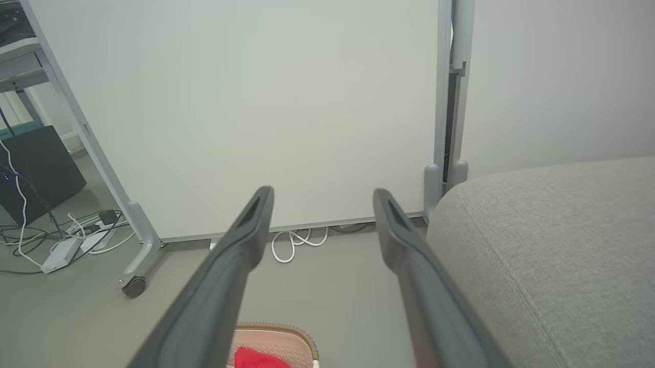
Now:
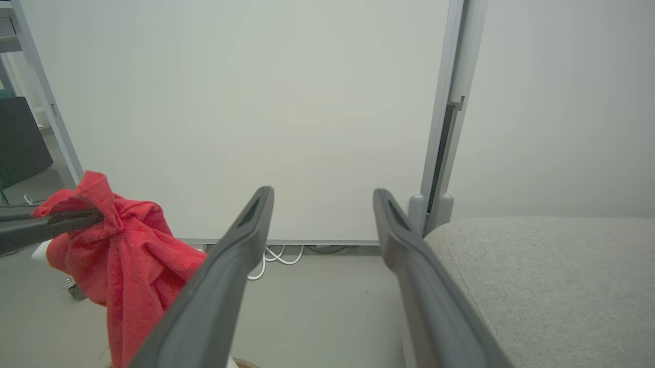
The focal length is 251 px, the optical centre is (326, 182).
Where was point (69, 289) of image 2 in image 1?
[123, 289]
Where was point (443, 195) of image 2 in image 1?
[457, 162]
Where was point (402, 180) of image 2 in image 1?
[414, 155]
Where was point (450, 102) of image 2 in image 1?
[452, 70]
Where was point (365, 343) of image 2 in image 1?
[396, 308]
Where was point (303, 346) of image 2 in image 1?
[339, 315]
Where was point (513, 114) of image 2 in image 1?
[517, 72]
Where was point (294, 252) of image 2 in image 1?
[320, 234]
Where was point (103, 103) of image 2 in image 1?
[130, 117]
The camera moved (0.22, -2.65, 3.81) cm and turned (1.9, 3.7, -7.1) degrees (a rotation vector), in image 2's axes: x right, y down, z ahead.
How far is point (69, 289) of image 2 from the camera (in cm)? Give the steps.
In image 1: (123, 289)
Lens distortion: too large to triangulate
Depth ≈ 64.8 cm
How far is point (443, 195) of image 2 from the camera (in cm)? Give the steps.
In image 1: (457, 162)
Lens distortion: small
Corrected for the turn = (457, 162) rotated by (-1.9, -3.7, 7.1) degrees = (438, 186)
Parallax in y = 186 - 195 = -9 px, too small to triangulate
Depth ≈ 69.5 cm
